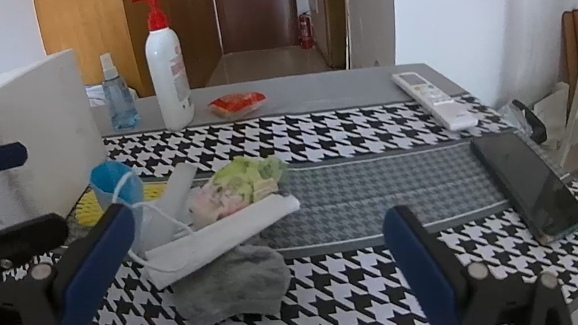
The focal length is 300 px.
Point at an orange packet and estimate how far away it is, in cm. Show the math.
Position in the image: (235, 103)
Edge pixels: (211, 110), (265, 96)
Apparent size = sqrt((265 - 211)^2 + (110 - 96)^2) = 56 px
Actual size ≈ 8.5 cm
Depth = focal length * actual size / apparent size = 300 * 8.5 / 56 = 45.5 cm
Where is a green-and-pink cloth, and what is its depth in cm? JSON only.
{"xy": [243, 184], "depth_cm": 24.8}
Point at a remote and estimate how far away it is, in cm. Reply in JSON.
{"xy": [435, 92], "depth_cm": 38.5}
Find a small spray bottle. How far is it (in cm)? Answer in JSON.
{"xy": [114, 101], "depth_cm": 44.3}
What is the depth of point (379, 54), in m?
1.50
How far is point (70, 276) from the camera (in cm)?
6.2
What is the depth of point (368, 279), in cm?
18.1
